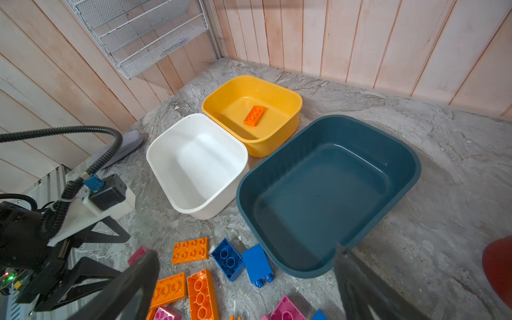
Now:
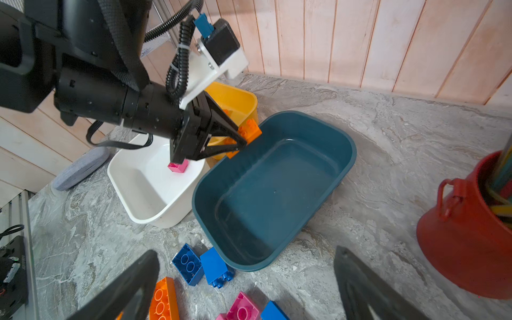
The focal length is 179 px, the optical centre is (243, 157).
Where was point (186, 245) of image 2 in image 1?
[225, 239]
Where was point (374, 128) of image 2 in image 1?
[430, 142]
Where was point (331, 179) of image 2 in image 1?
[380, 191]
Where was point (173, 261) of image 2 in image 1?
[212, 253]
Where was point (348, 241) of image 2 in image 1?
[401, 259]
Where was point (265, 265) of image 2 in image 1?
[318, 274]
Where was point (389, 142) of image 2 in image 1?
[448, 159]
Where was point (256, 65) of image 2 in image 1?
[294, 63]
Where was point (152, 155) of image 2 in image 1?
[186, 145]
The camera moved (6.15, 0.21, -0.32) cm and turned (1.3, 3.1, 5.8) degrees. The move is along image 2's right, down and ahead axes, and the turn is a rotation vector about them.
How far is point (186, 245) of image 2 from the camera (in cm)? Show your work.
Same point in image 1: (225, 239)
Lens distortion: small, but non-square pixels can throw off triangulation
Depth ~ 29.1 cm
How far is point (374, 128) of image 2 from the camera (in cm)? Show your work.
Same point in image 1: (430, 142)
Lens distortion: small
With the camera's turn undone = (430, 142) rotated by (-1.3, -3.1, -5.8) degrees = (408, 129)
Disparity in x = 408 - 374 = 34 px
Pixels from centre = 408 - 243 = 165 px
Depth = (focal length * move right - pixels from centre * move ahead) / disparity = (179 * 6.15 - 165 * (-0.32)) / 34 = (1100.85 - (-52.8)) / 34 = 1153.65 / 34 = 33.9 cm
